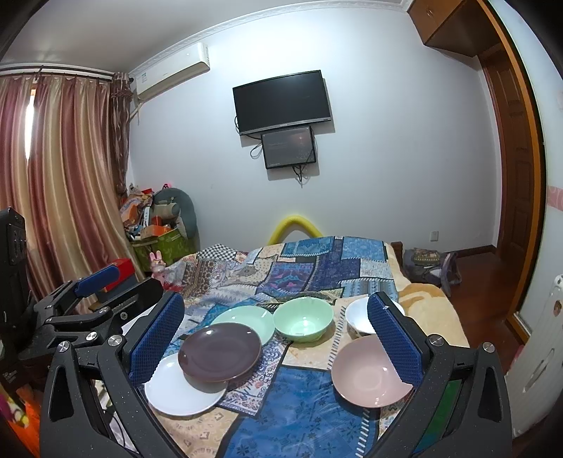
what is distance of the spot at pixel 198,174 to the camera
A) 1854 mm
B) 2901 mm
A) 1854 mm
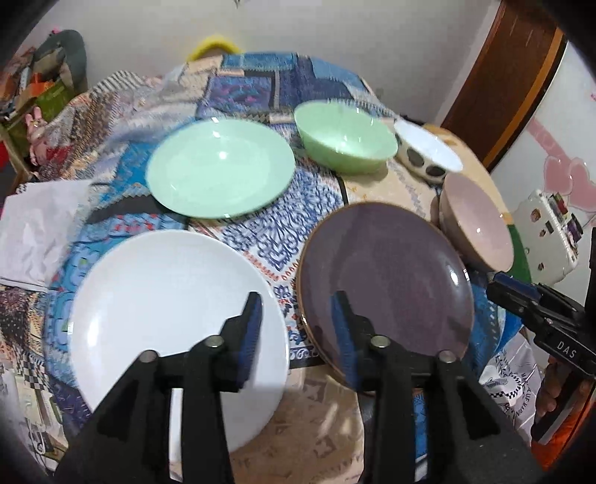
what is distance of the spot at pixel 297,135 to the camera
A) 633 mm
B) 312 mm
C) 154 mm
B) 312 mm
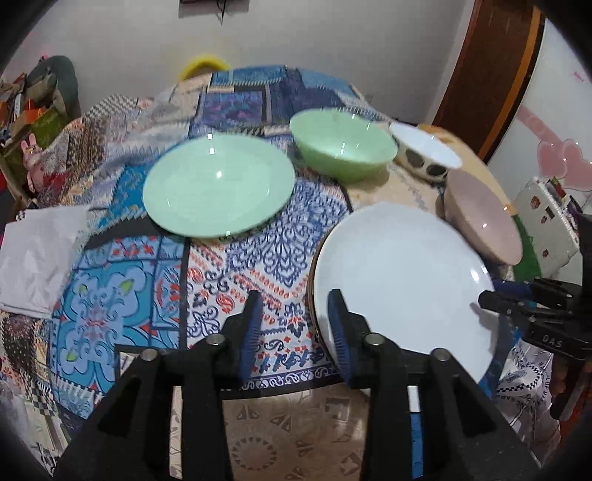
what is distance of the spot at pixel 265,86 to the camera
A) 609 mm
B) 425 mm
A) 609 mm
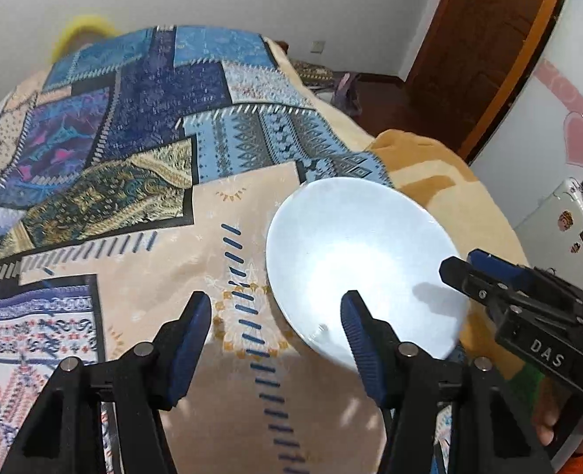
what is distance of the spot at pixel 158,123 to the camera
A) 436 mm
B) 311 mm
B) 311 mm
